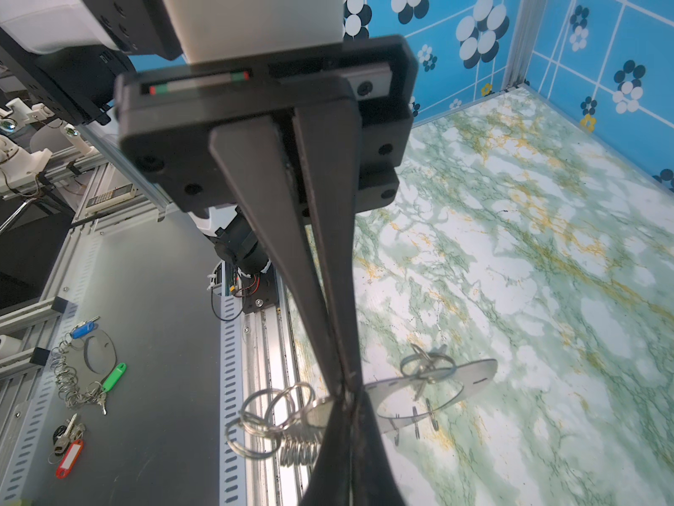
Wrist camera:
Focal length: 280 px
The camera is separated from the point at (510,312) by 44 centimetres.
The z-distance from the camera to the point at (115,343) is 59 centimetres.
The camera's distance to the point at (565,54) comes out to 61 centimetres.
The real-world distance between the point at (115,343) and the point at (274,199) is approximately 69 centimetres.
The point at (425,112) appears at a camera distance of 79 centimetres.
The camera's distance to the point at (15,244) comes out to 150 centimetres.
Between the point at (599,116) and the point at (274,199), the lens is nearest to the point at (274,199).
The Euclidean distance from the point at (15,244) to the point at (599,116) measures 238 centimetres.
